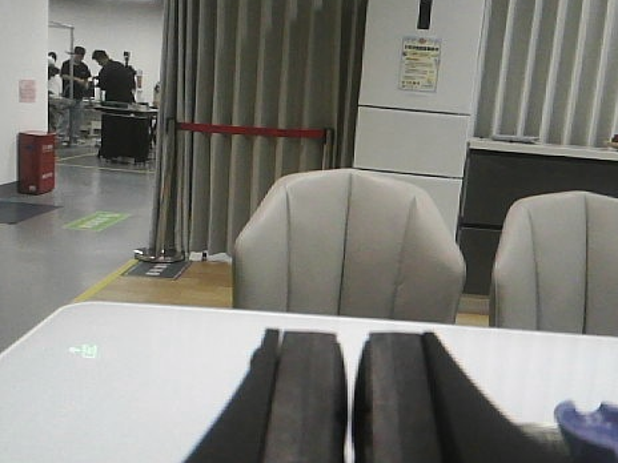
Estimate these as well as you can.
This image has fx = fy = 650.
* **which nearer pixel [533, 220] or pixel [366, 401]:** pixel [366, 401]
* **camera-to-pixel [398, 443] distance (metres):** 0.09
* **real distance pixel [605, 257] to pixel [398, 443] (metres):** 1.44
